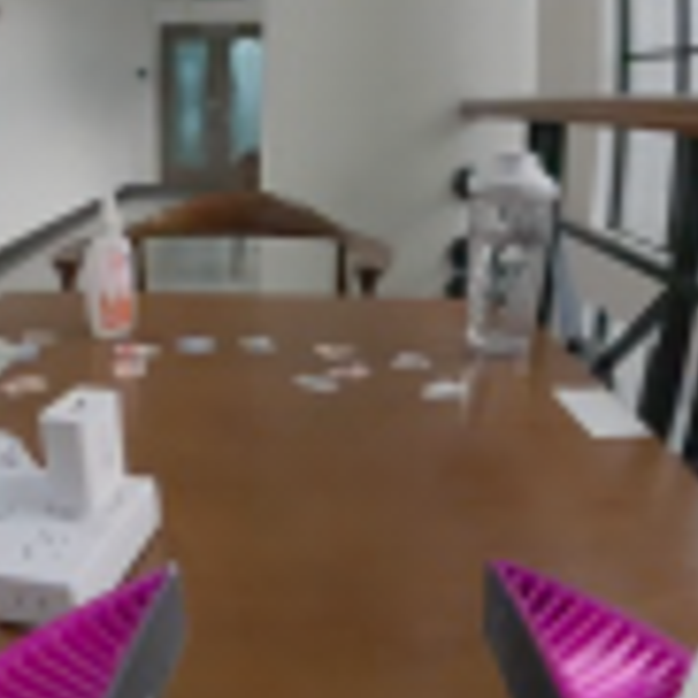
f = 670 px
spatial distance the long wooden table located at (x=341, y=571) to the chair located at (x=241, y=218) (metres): 1.106
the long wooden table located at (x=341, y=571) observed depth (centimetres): 34.0
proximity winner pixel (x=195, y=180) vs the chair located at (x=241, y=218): chair located at (x=241, y=218)
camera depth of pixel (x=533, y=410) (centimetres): 54.9
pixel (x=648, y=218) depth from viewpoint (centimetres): 557.3
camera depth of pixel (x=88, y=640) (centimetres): 11.6
